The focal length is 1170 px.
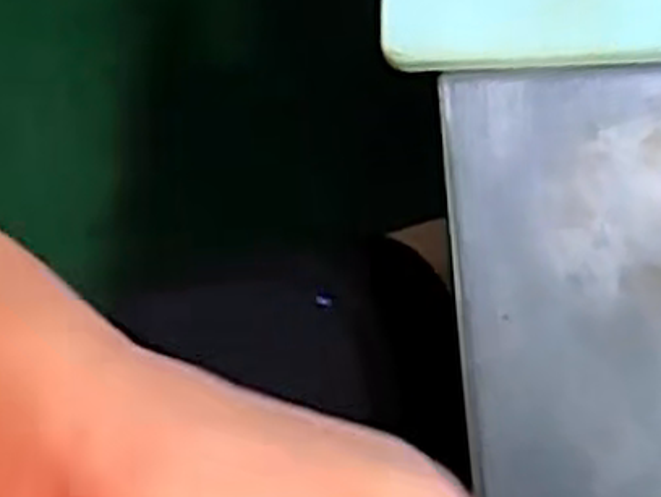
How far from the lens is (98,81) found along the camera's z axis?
5.534 feet

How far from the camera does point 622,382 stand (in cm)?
40.9

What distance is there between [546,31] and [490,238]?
3.54 inches

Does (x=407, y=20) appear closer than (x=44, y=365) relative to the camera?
No

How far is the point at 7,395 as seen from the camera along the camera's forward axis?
0.238 meters

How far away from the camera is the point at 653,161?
1.438 feet

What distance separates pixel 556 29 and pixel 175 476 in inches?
11.47

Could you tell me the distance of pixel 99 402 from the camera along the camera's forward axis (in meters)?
0.237

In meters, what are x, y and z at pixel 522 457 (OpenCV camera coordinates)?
(0.067, 0.072, 0.403)

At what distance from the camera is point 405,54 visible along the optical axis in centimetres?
46.8

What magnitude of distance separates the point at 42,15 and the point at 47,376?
153.1 centimetres

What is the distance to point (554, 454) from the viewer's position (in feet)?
1.320

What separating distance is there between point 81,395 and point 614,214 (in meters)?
0.252

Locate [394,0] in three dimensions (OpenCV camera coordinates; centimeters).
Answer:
(2.6, -10.1, 46.9)

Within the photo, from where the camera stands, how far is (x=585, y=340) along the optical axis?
1.372 ft

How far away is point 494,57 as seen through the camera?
0.461 meters

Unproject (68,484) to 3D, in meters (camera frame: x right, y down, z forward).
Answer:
(-0.051, 0.046, 0.236)
